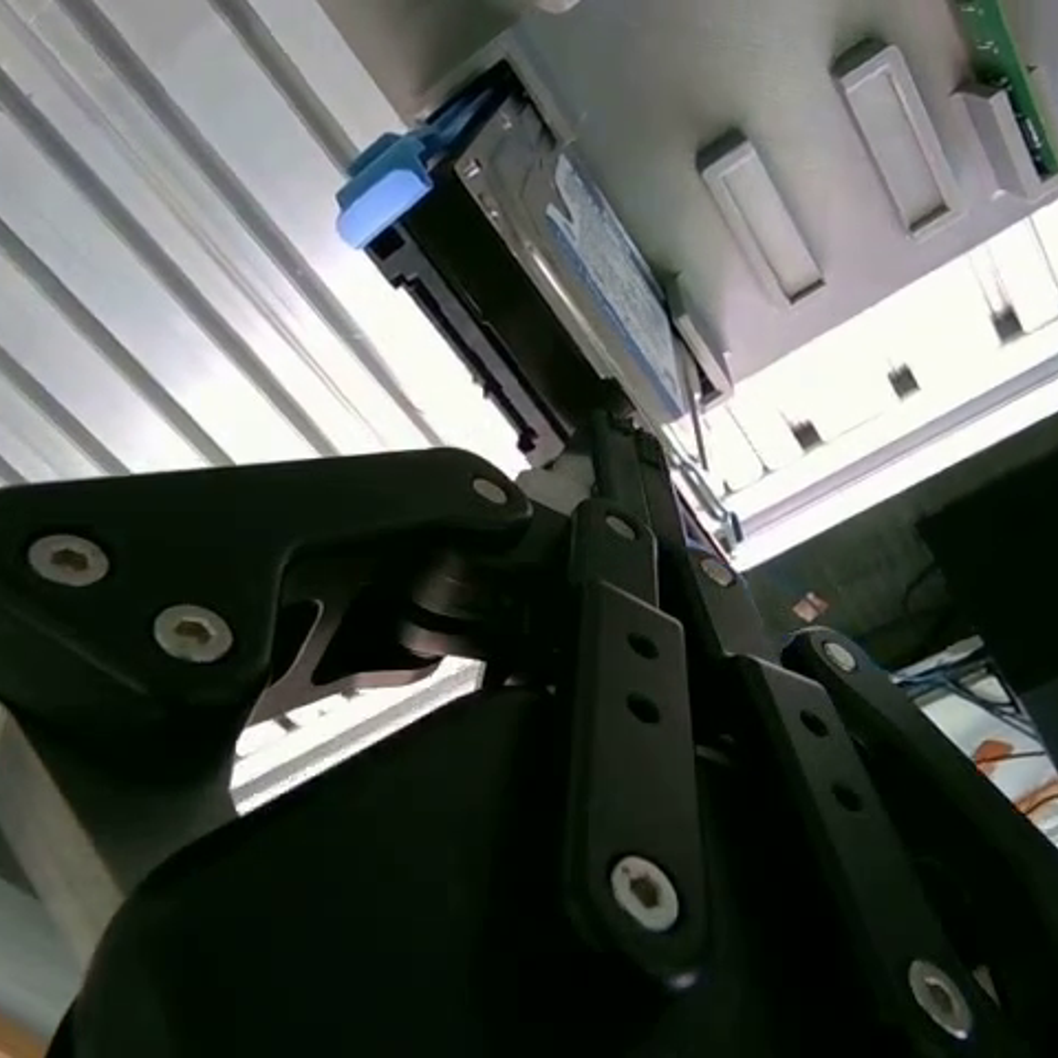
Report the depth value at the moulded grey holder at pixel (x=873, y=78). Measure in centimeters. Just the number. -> 26
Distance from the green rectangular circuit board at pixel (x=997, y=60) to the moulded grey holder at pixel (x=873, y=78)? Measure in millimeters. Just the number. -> 33
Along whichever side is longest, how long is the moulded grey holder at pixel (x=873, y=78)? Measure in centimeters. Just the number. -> 6
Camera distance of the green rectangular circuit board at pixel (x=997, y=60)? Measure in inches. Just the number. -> 10
